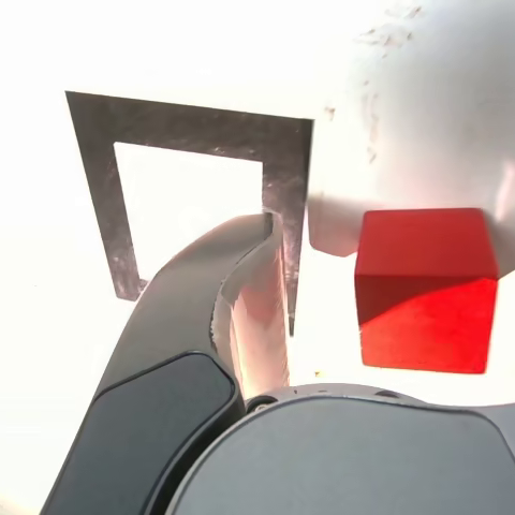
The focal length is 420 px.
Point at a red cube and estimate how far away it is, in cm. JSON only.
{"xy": [425, 268], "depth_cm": 11.7}
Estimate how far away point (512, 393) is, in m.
0.19
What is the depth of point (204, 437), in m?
0.06
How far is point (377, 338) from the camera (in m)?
0.12
